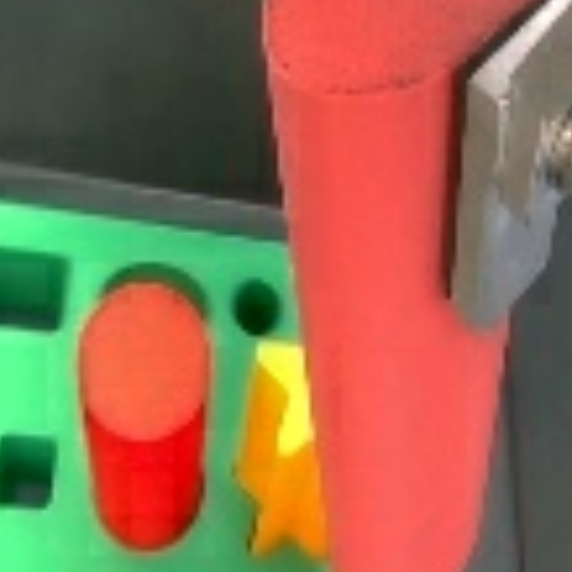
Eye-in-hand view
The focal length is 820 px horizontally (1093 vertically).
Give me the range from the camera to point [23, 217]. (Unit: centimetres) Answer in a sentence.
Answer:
From where the picture was taken, point [23, 217] is about 44 cm away.
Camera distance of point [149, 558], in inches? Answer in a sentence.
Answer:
The camera is separated from point [149, 558] by 15 in.
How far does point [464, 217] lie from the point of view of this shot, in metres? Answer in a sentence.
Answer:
In this image, the depth of point [464, 217] is roughly 0.12 m.
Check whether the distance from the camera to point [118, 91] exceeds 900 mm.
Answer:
no
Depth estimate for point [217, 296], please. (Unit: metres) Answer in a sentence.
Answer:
In camera coordinates, point [217, 296] has a depth of 0.44 m.
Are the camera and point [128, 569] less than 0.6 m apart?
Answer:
yes
